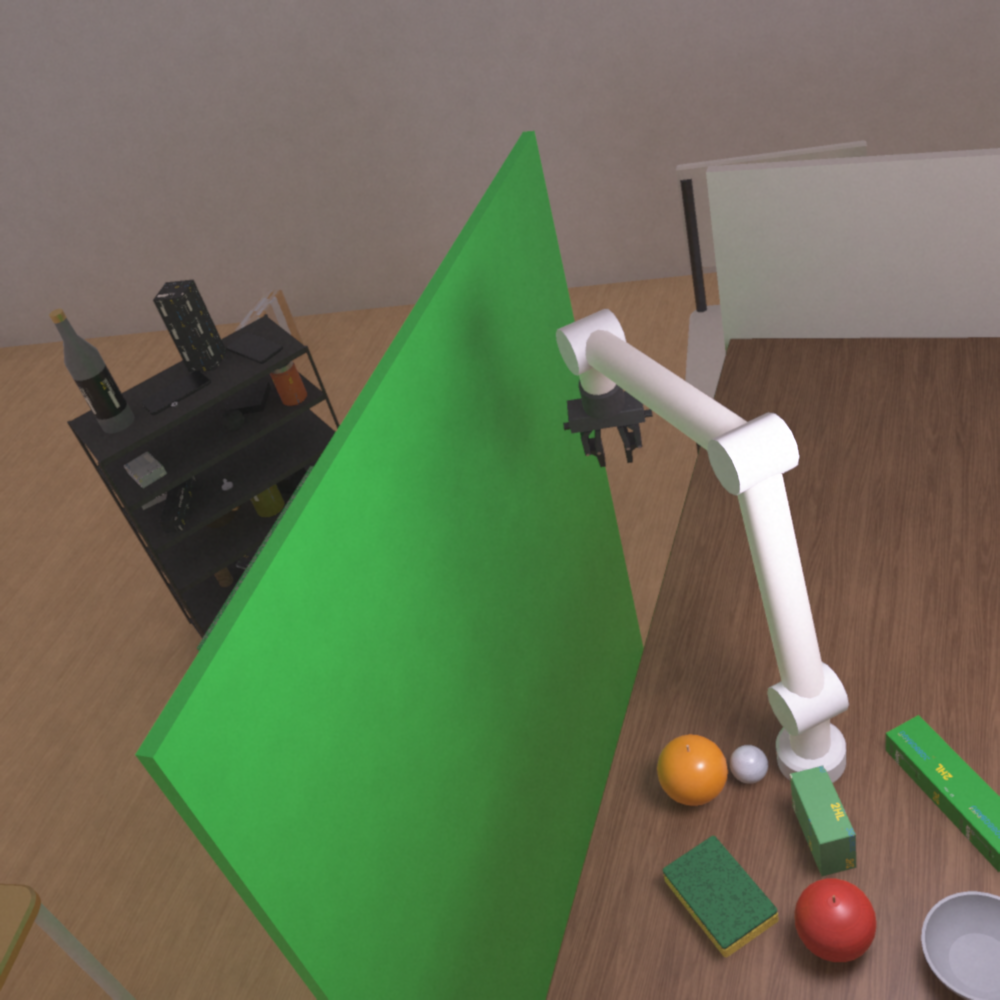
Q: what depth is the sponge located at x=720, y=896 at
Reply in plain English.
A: Somewhere near 3.8 ft.
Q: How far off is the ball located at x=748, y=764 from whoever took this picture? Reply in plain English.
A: That's 4.1 ft.
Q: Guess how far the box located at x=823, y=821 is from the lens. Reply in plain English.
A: Roughly 3.8 ft from the viewpoint.
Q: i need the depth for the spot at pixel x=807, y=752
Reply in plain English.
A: I'd say 4.1 ft.
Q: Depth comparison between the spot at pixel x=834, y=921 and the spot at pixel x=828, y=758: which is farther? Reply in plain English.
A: The spot at pixel x=828, y=758, it's more distant.
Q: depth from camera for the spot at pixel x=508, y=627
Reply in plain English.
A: Maybe 5.9 ft.
